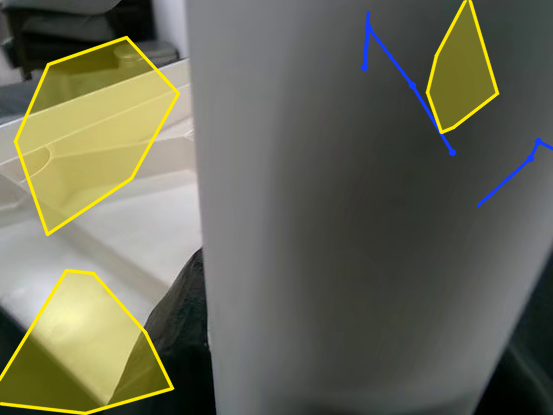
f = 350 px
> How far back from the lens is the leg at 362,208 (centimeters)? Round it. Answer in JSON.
{"estimate_cm": 5}
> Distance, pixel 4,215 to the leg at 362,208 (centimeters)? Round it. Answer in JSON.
{"estimate_cm": 19}
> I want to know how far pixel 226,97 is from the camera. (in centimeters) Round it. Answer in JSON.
{"estimate_cm": 5}
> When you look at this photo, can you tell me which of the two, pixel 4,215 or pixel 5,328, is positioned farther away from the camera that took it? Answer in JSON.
{"estimate": "pixel 4,215"}
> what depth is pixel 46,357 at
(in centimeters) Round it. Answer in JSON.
{"estimate_cm": 13}
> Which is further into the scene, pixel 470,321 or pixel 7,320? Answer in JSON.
{"estimate": "pixel 7,320"}
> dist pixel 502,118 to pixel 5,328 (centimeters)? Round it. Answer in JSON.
{"estimate_cm": 18}
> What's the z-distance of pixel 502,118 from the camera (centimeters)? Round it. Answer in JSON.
{"estimate_cm": 5}
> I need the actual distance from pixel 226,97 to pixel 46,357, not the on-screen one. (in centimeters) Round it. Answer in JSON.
{"estimate_cm": 14}
